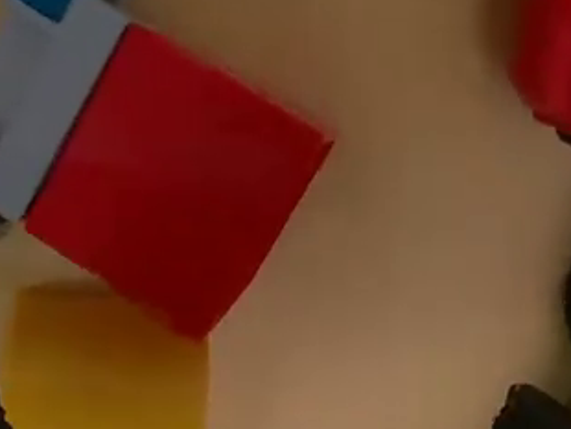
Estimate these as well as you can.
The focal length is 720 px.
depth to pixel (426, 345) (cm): 14.7
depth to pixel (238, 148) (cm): 9.5
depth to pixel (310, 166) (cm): 9.5
